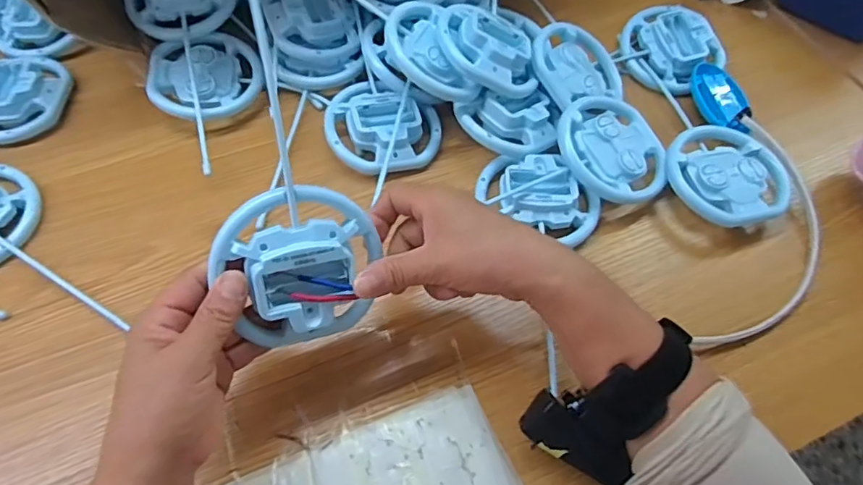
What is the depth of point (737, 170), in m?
0.475
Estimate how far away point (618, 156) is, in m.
0.470
